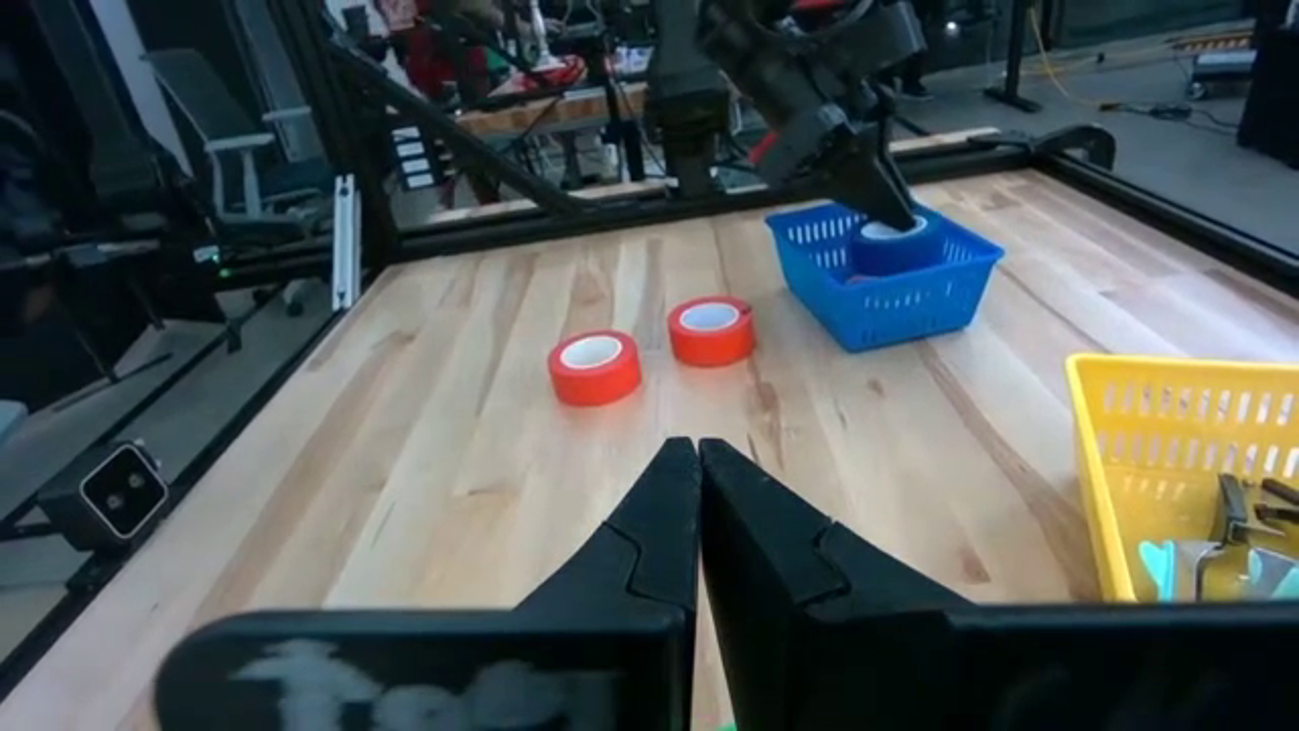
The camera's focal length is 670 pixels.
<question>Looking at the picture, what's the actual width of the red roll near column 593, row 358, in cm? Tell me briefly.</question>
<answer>6 centimetres or so.</answer>
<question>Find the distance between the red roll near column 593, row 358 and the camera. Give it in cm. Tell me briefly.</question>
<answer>Around 46 centimetres.</answer>
